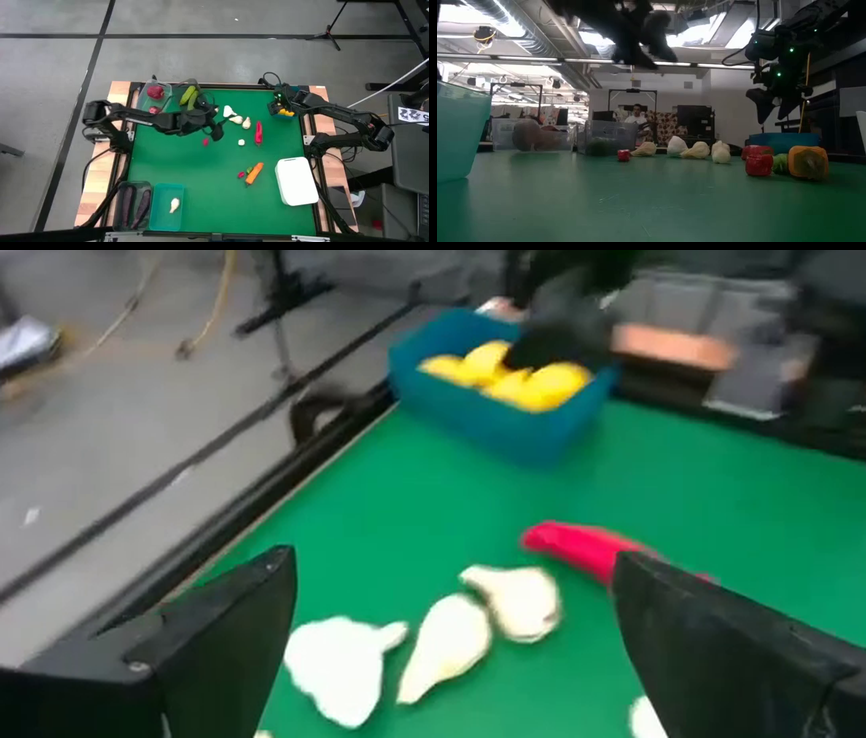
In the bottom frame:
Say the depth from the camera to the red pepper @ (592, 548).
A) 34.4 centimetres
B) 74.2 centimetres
A
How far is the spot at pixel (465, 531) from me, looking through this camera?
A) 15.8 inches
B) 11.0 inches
A
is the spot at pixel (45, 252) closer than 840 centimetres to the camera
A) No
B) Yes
B
